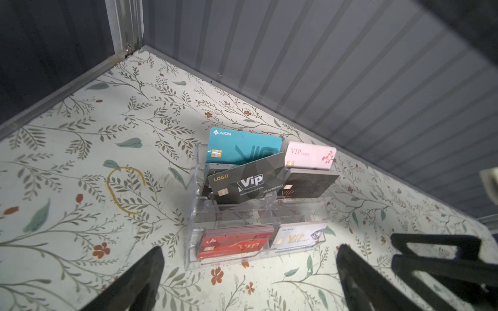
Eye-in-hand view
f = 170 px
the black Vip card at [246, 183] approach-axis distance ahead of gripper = 10.3cm.
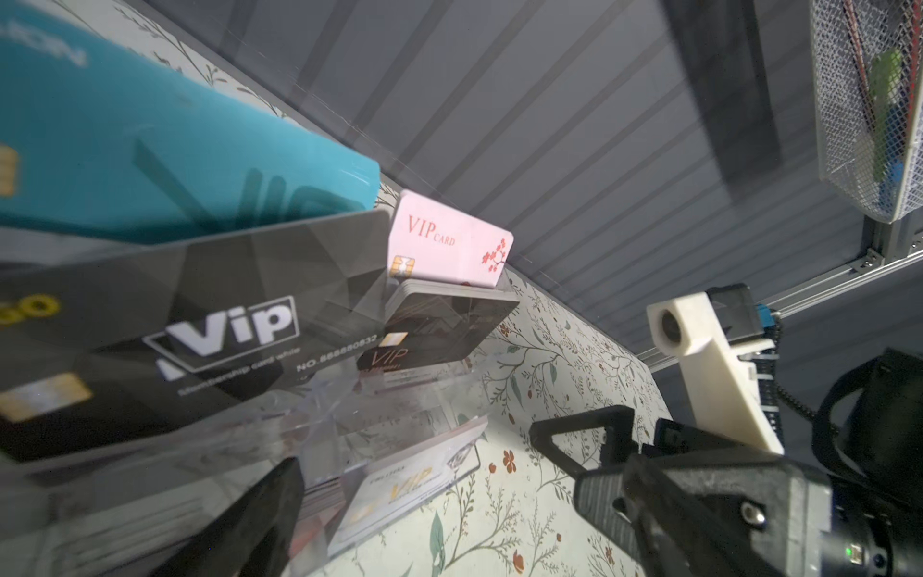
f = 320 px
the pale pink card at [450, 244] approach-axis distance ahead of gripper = 8.1cm.
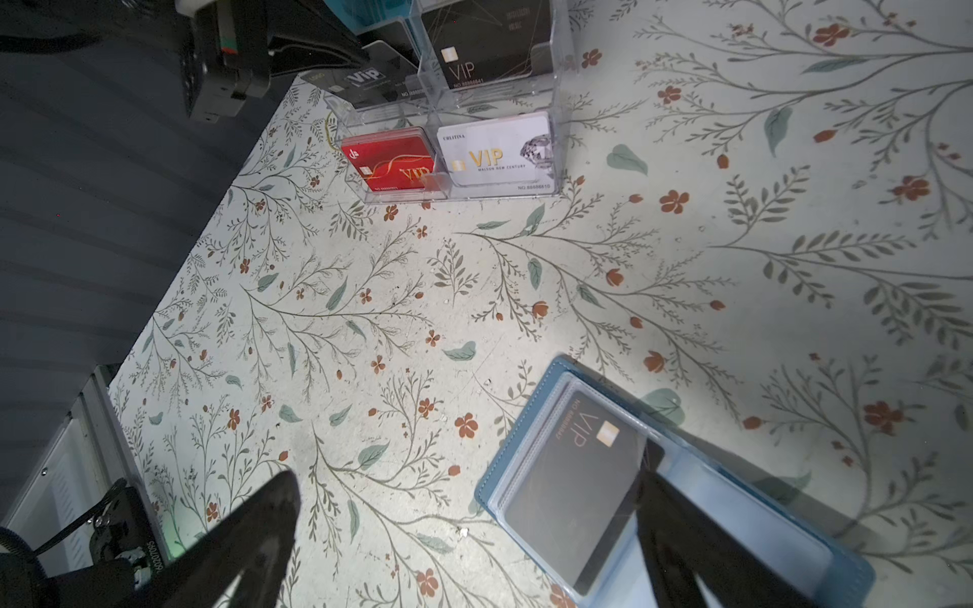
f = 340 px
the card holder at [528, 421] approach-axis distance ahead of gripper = 10.2cm.
